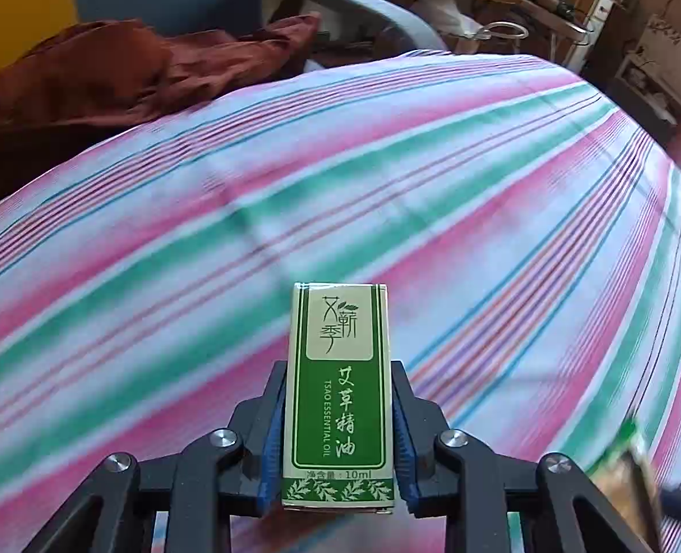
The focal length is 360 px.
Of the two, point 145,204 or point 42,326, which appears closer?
point 42,326

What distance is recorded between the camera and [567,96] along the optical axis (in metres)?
0.33

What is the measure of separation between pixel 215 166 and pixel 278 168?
35 mm

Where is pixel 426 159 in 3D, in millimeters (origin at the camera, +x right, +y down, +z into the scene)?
(53, -72, 204)

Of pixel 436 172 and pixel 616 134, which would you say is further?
pixel 616 134

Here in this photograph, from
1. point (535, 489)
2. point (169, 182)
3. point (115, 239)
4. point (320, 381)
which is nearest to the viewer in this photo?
point (535, 489)

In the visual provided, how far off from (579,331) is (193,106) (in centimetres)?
27.9

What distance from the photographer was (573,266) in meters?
0.18

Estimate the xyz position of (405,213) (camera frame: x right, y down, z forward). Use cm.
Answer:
(3.3, -3.2, 17.8)

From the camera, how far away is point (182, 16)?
489 millimetres

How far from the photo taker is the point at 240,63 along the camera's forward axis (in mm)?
279

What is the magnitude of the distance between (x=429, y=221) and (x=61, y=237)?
0.639ft

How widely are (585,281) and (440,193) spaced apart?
0.10 metres

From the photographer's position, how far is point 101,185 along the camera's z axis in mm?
163

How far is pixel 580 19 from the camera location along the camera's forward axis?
987 mm

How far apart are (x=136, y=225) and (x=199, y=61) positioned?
8.41 inches

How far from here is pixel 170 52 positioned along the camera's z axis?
27.4 cm

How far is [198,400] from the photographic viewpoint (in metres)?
0.12

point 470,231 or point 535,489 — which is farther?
point 470,231

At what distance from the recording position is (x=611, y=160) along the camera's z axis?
0.864ft

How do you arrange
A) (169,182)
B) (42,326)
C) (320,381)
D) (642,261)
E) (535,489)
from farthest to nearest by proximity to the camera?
(642,261) → (169,182) → (42,326) → (320,381) → (535,489)

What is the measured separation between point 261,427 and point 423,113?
0.760ft

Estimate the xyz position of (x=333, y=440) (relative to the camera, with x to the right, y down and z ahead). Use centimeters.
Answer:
(-0.2, 4.4, 8.8)
